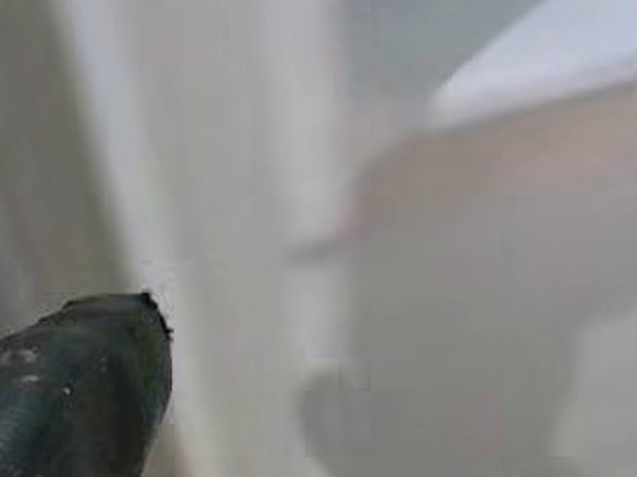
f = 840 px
How far away from the viewer does the spot at (58, 389) sit? No need to be exact.
Answer:
approximately 0.07 metres
Note to self: check how much farther the spot at (33, 105) is from the camera than the spot at (62, 447). No need to be exact.
Answer:
approximately 0.13 metres
The spot at (35, 412) — depth? No need to be exact.
Answer:
approximately 0.07 metres
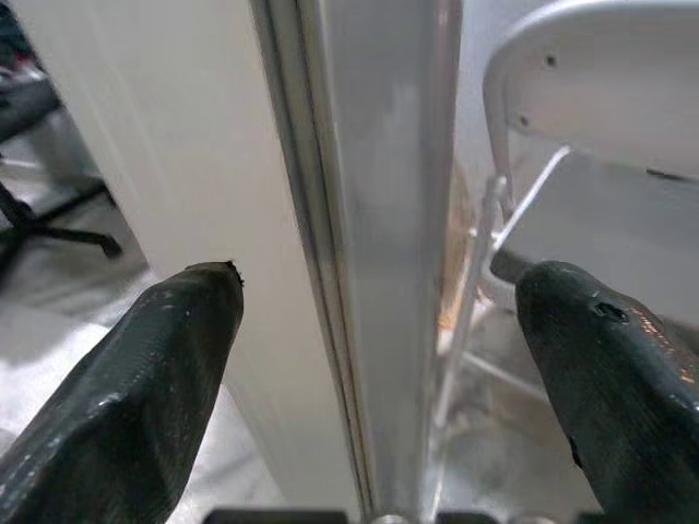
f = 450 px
How far away from the viewer does the spot at (489, 80) sit? No need to be exact.
Answer:
approximately 0.44 metres
Note to self: check how much farther the spot at (97, 321) is from the camera than the spot at (454, 490). No need to be exact.
Answer:
approximately 0.35 metres
The spot at (609, 16) — depth? No need to be exact.
Answer:
approximately 0.32 metres
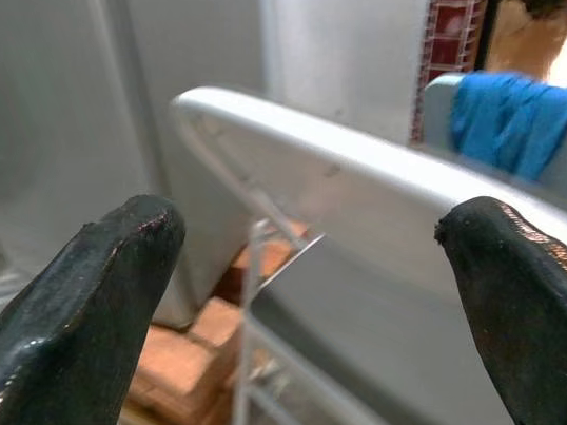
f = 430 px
How far away from the viewer does the spot at (60, 342) sit? No need to be exact.
Answer:
approximately 0.06 metres
Note to self: check how much farther the spot at (435, 70) is from the camera than the spot at (335, 393). No need to be exact.
Answer:
approximately 0.24 metres
The spot at (416, 417) — depth? No need to be exact.
Answer:
approximately 0.46 metres
